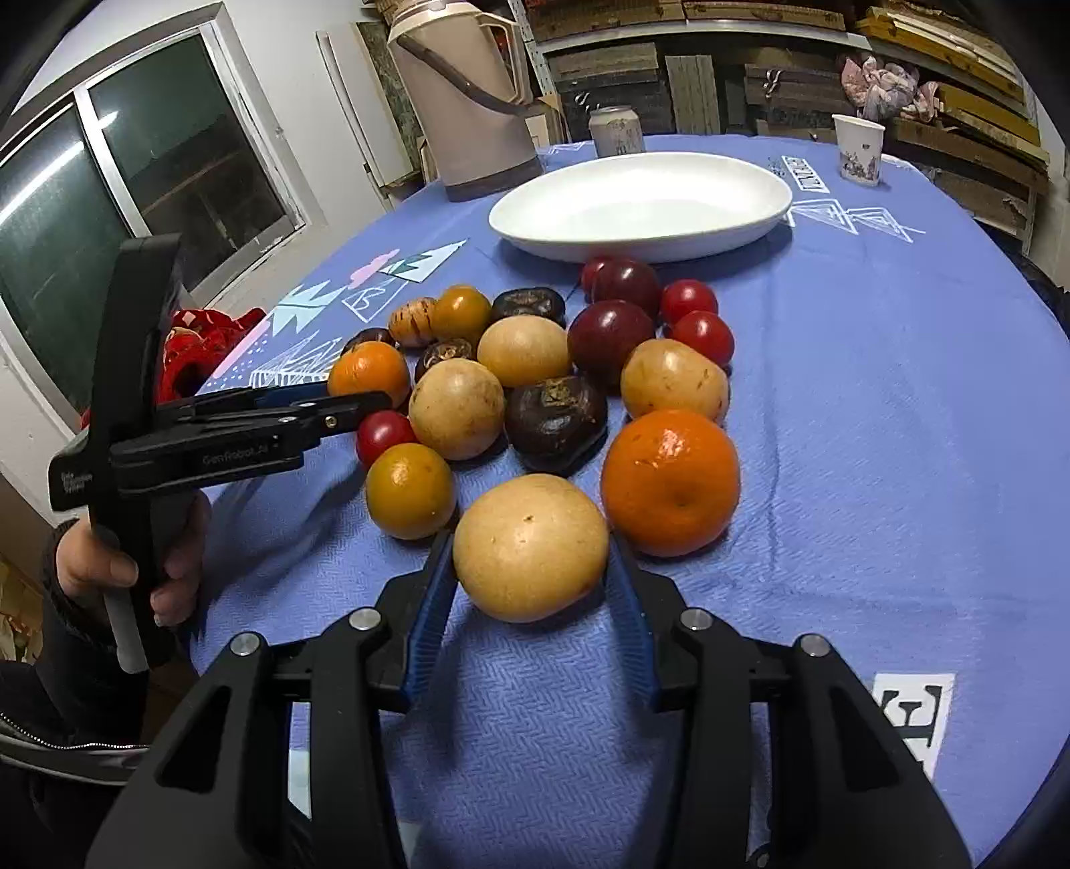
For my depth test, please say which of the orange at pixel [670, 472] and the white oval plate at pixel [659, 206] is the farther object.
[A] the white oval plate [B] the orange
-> [A] the white oval plate
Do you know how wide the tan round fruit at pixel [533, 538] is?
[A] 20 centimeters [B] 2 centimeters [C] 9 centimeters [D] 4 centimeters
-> [D] 4 centimeters
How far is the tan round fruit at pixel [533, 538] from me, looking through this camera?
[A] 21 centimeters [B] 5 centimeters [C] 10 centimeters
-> [C] 10 centimeters
